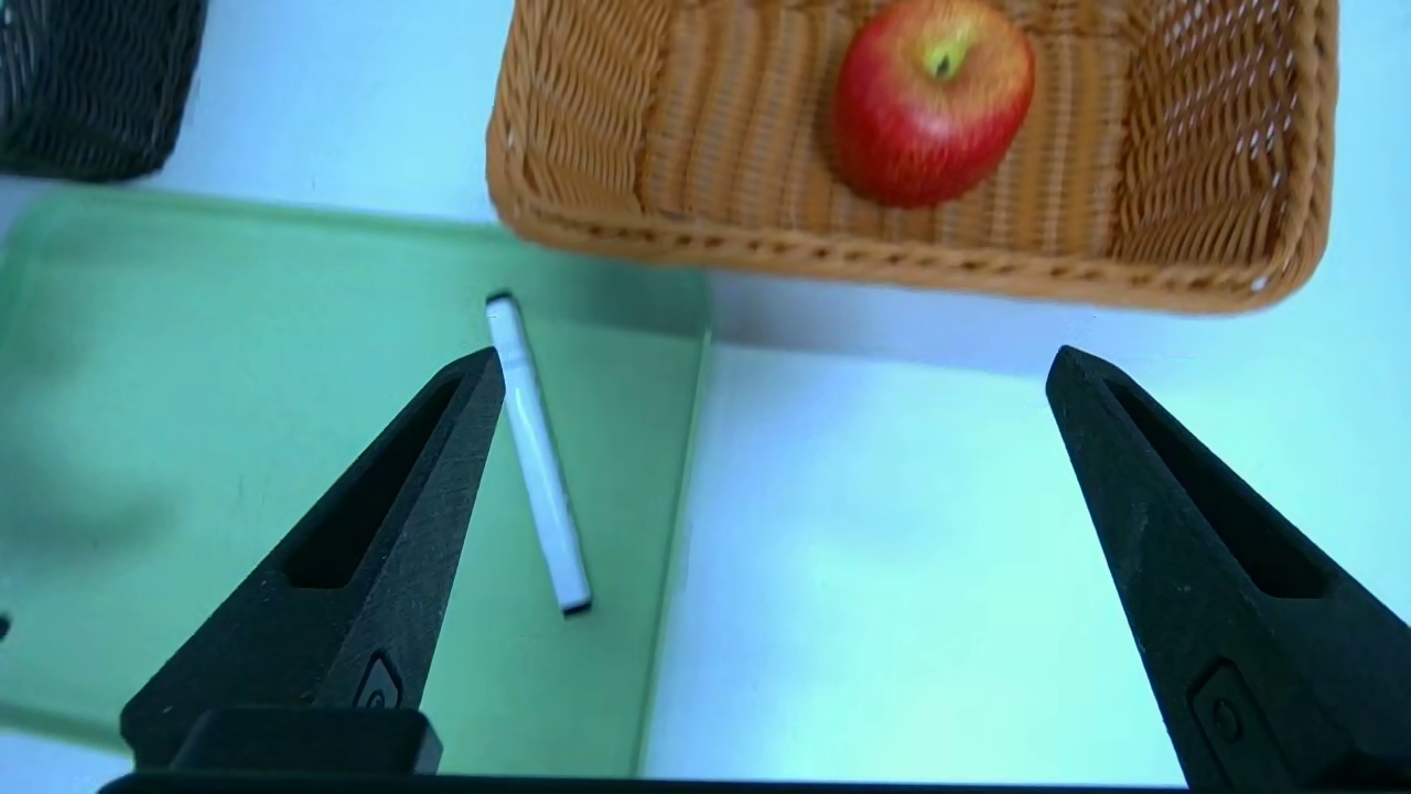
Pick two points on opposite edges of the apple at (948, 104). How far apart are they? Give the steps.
Actual size: about 7.4 cm
Edge pixels: (833, 104), (1030, 104)
Size in pixels = 1030 - 833 = 197 px
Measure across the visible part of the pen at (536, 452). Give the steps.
Actual size: about 15.0 cm
Edge pixels: (496, 296), (577, 612)
Size in pixels = sqrt((577 - 496)^2 + (612 - 296)^2) = 326 px
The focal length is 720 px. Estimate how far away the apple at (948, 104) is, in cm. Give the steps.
Depth = focal length * actual size / size in pixels = 720 * 7.4 / 197 = 27.0 cm
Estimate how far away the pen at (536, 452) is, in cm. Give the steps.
Depth = focal length * actual size / size in pixels = 720 * 15.0 / 326 = 33.1 cm
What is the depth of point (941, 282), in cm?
24.9
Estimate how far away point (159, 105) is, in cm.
37.7
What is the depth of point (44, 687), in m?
0.342
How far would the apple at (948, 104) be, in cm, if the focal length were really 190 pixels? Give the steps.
Depth = focal length * actual size / size in pixels = 190 * 7.4 / 197 = 7.1 cm
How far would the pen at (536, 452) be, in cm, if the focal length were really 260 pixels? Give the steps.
Depth = focal length * actual size / size in pixels = 260 * 15.0 / 326 = 12.0 cm
